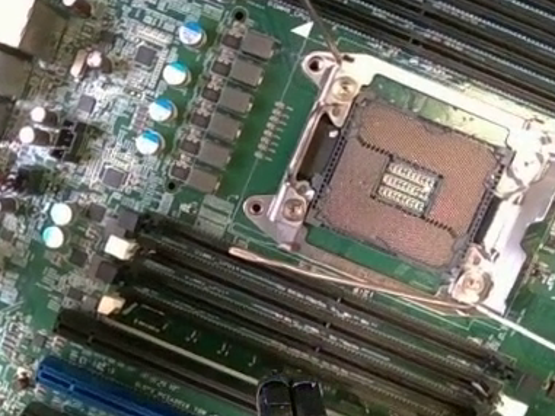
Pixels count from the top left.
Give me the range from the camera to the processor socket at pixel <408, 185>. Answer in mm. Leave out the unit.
207
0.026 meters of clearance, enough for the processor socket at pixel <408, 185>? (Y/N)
N
